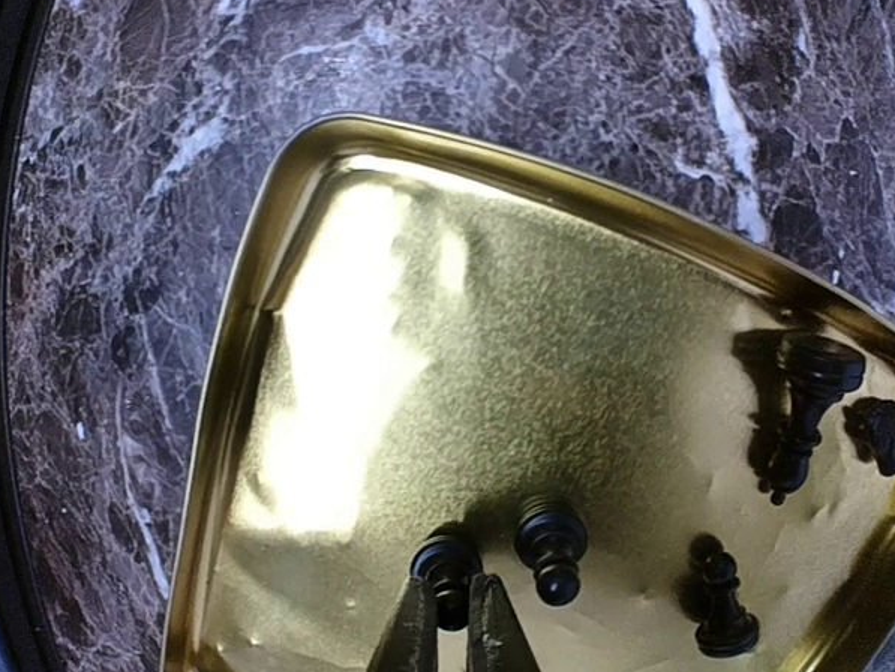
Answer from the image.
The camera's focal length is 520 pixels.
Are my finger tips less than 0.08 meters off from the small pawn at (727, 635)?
Yes

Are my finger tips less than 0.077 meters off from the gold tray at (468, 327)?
Yes

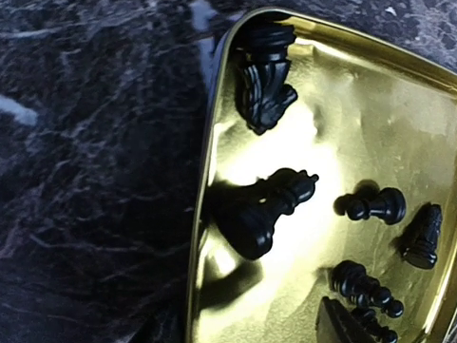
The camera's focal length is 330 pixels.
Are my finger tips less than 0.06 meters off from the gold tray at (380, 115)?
No

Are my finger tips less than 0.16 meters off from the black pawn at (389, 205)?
Yes

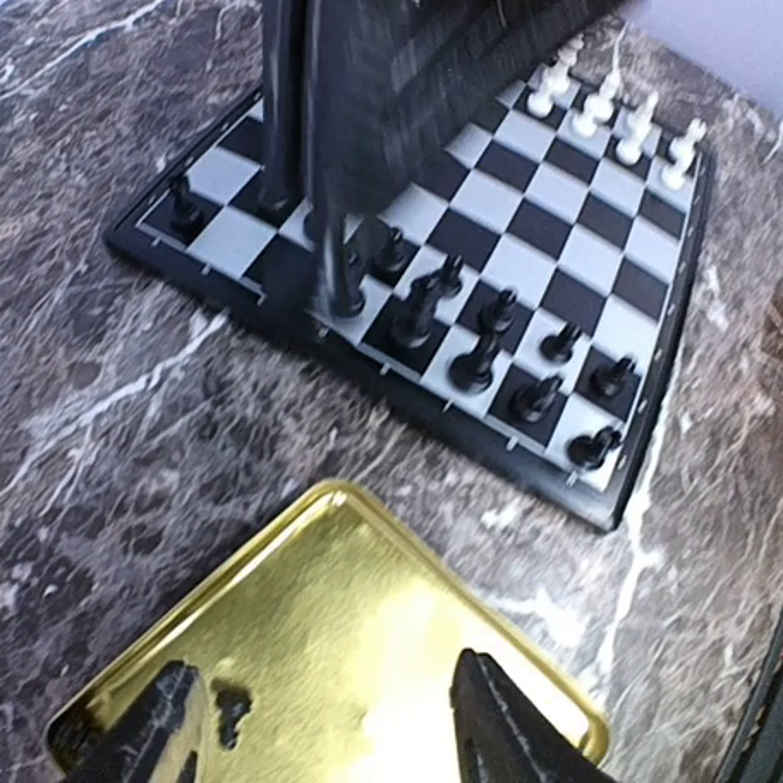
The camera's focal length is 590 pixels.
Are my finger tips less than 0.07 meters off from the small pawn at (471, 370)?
No

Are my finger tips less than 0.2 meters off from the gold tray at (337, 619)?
Yes

